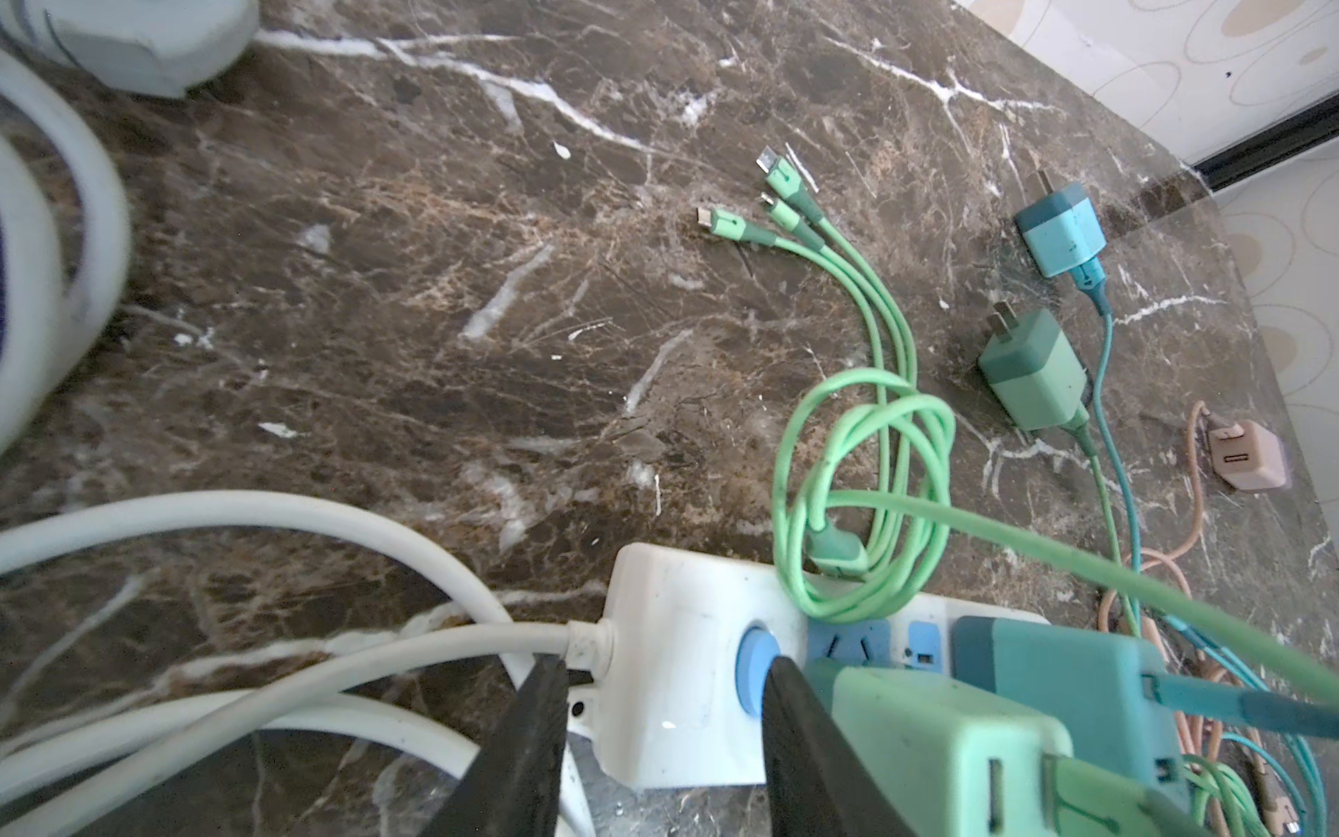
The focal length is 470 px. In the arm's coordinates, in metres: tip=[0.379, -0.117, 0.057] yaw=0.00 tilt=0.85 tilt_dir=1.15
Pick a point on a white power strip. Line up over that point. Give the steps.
White power strip: pixel (674, 609)
Going straight down, the gripper lands at: (621, 669)
Gap right in the image ≈ 0.012 m
Gap up in the image ≈ 0.013 m
Image right, in the arm's axes = (cos(yaw), sin(yaw)) = (cos(0.00), sin(0.00)) = (1.000, 0.000)
Image up, in the arm's axes = (-sin(yaw), cos(yaw)) = (0.000, 1.000)
Move = gap right × image right + gap up × image up = 0.012 × (1.000, 0.000) + 0.013 × (0.000, 1.000) = (0.012, 0.013) m
New position = tip + move = (0.379, -0.117) + (0.012, 0.013) = (0.391, -0.104) m
Distance to move = √(0.012² + 0.013²) = 0.018 m
Lined up to begin with (within 0.02 m)? 0.018 < 0.02, so yes
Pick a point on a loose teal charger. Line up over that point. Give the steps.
Loose teal charger: pixel (1062, 232)
Going straight down, the gripper lands at: (621, 669)
Gap right in the image ≈ 0.284 m
Gap up in the image ≈ 0.206 m
Image right, in the arm's axes = (cos(yaw), sin(yaw)) = (cos(0.00), sin(0.00)) = (1.000, 0.000)
Image up, in the arm's axes = (-sin(yaw), cos(yaw)) = (0.000, 1.000)
Move = gap right × image right + gap up × image up = 0.284 × (1.000, 0.000) + 0.206 × (0.000, 1.000) = (0.284, 0.206) m
New position = tip + move = (0.379, -0.117) + (0.284, 0.206) = (0.663, 0.089) m
Distance to move = √(0.284² + 0.206²) = 0.351 m
Lined up to begin with (within 0.02 m)? 0.351 ≥ 0.02, so no
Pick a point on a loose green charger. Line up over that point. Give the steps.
Loose green charger: pixel (1033, 377)
Going straight down, the gripper lands at: (621, 669)
Gap right in the image ≈ 0.216 m
Gap up in the image ≈ 0.107 m
Image right, in the arm's axes = (cos(yaw), sin(yaw)) = (cos(0.00), sin(0.00)) = (1.000, 0.000)
Image up, in the arm's axes = (-sin(yaw), cos(yaw)) = (0.000, 1.000)
Move = gap right × image right + gap up × image up = 0.216 × (1.000, 0.000) + 0.107 × (0.000, 1.000) = (0.216, 0.107) m
New position = tip + move = (0.379, -0.117) + (0.216, 0.107) = (0.595, -0.010) m
Distance to move = √(0.216² + 0.107²) = 0.241 m
Lined up to begin with (within 0.02 m)? 0.241 ≥ 0.02, so no
